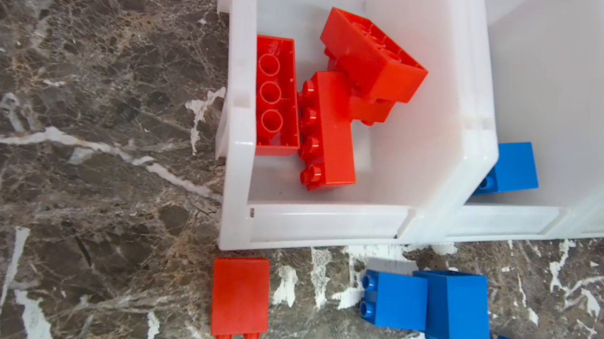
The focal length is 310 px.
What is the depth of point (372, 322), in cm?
19.8
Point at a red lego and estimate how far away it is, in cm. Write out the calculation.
Position in the image: (239, 306)
Edges: (212, 299), (268, 301)
Span in pixels = √((268 − 212)² + (301 − 299)²) = 56 px
True span ≈ 3.1 cm
Distance = focal length × true span / span in pixels = 310 × 3.1 / 56 = 17.2 cm
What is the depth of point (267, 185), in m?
0.199
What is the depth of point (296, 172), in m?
0.206
